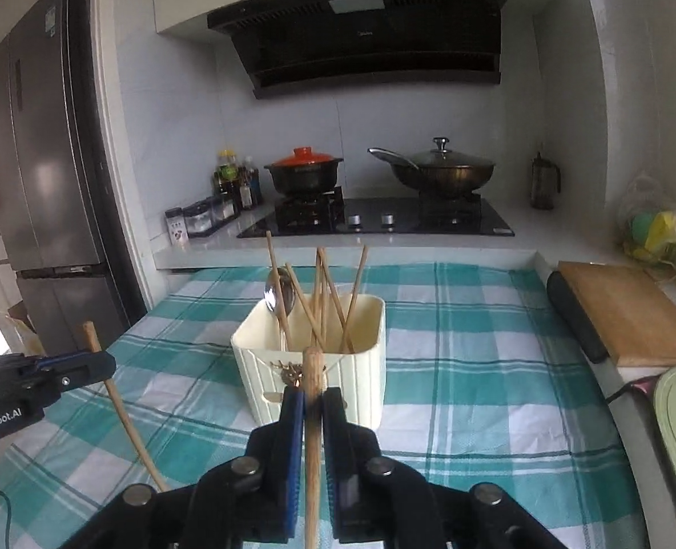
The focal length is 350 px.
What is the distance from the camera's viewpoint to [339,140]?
1.271 m

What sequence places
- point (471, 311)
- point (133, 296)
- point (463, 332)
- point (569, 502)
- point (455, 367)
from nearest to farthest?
1. point (569, 502)
2. point (455, 367)
3. point (463, 332)
4. point (471, 311)
5. point (133, 296)

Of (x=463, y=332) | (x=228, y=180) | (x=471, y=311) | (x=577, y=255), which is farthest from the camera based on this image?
(x=228, y=180)

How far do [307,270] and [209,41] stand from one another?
1.044 meters

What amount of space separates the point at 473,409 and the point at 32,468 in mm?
621

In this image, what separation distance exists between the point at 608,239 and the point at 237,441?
3.043 ft

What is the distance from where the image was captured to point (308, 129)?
1276mm

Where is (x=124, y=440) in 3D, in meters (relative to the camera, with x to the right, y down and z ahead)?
(-0.289, 0.222, 0.373)

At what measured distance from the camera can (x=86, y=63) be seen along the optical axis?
0.652 metres

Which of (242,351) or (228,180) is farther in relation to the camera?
(228,180)

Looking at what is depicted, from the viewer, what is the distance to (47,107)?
0.744 m

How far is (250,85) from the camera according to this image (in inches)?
48.81

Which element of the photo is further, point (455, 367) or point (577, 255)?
point (577, 255)

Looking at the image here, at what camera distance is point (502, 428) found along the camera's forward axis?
0.358m

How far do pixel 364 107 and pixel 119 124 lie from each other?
0.843 m

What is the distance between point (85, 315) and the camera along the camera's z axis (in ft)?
3.505

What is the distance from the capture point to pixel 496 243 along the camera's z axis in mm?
766

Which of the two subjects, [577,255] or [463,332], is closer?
[463,332]

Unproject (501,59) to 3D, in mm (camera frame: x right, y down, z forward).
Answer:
(609, -793, 1007)

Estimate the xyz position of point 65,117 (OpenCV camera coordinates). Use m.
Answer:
(-0.804, -0.503, 0.747)

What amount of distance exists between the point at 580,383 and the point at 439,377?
0.715 feet

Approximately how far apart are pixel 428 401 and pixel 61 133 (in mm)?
1195

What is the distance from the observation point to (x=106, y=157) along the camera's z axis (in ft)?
2.516
